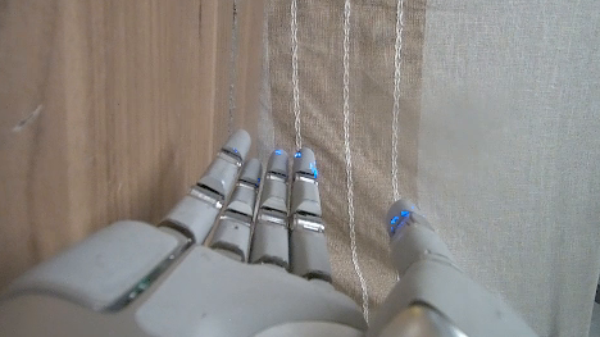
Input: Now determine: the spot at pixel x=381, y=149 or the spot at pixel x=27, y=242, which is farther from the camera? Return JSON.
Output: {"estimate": "spot at pixel x=381, y=149"}
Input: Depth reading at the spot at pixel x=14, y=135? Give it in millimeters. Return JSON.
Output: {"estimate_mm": 82}
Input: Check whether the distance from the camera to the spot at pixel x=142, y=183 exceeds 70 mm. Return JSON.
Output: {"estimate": true}
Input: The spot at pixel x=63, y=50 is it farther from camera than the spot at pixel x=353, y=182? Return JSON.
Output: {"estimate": false}
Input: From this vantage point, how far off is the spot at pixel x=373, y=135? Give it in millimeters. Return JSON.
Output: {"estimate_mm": 633}
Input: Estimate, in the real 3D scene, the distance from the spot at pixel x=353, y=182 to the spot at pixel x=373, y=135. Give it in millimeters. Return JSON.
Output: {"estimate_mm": 104}
